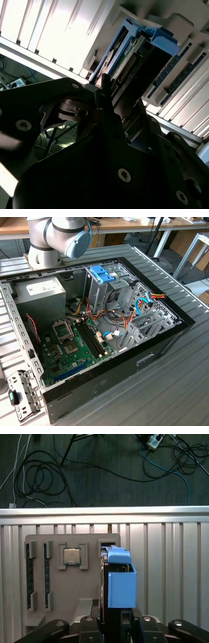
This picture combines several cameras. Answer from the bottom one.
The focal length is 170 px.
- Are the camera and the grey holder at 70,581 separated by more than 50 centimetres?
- no
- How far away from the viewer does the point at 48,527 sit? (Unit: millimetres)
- 382 millimetres
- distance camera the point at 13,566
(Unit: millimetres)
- 385 millimetres
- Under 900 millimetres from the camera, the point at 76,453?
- no
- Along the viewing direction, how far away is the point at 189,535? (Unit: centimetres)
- 38.4 centimetres
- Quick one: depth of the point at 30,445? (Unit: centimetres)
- 123.4 centimetres
